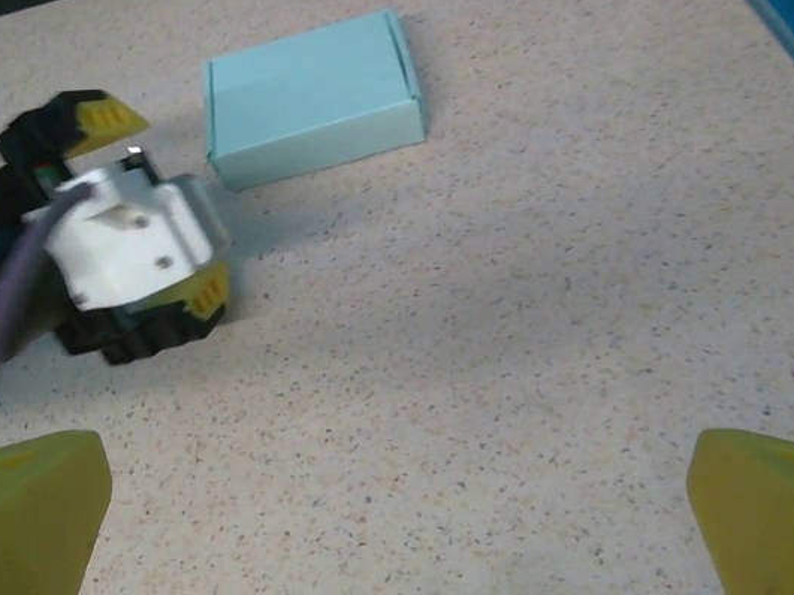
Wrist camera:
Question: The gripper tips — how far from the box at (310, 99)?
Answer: That's about 35.2 centimeters.

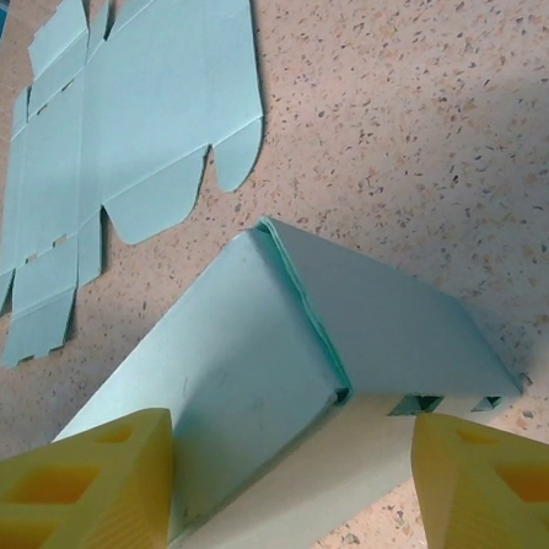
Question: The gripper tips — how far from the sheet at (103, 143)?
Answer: That's about 31.3 centimeters.

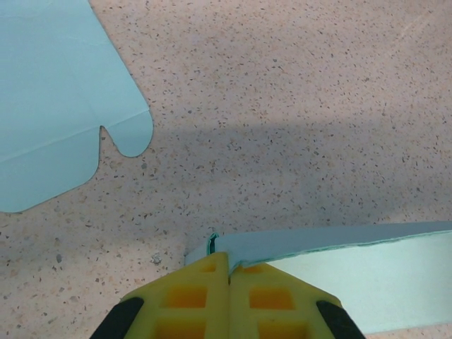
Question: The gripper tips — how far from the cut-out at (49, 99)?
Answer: That's about 20.6 centimeters.

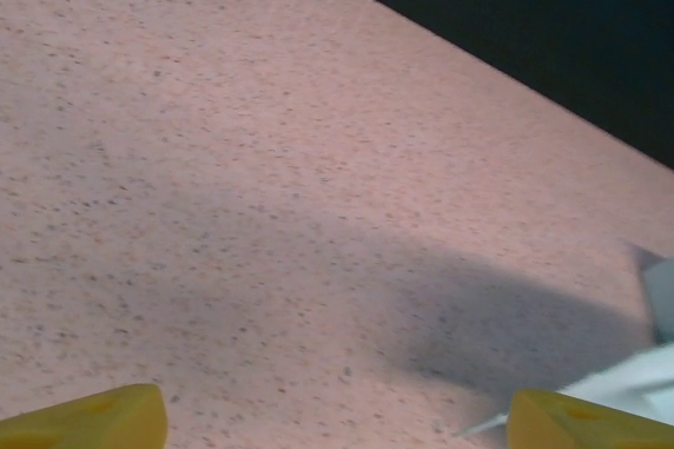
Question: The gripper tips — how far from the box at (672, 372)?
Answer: That's about 17.1 centimeters.

